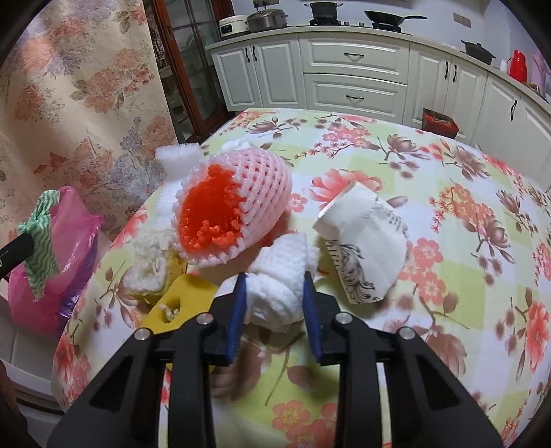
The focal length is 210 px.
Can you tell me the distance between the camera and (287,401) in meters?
0.10

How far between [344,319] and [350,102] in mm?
1593

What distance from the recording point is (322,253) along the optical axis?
169mm

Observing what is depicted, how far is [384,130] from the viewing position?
10.76 inches

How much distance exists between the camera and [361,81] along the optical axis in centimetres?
110.5

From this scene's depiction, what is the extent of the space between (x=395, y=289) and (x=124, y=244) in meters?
0.29

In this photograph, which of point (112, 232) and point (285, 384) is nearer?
point (285, 384)

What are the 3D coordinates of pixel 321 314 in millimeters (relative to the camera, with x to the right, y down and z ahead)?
(20, 37, 83)

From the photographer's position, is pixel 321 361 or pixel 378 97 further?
pixel 378 97

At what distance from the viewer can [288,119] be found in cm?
33.1

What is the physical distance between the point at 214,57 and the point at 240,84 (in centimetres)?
35.9

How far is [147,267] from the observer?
0.15 m

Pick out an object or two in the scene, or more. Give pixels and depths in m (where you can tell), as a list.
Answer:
- white foam net [282, 279]
- white foam block [179, 155]: 0.200 m
- yellow sponge [179, 303]: 0.130 m
- cloth [41, 238]
- crumpled printed paper [365, 248]: 0.120 m
- table [448, 193]: 0.181 m

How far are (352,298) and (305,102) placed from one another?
1.64 m

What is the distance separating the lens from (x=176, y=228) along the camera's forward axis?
0.12 meters

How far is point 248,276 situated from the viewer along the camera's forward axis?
117 mm

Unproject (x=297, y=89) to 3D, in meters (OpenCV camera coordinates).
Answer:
(0.170, -1.037, 1.354)
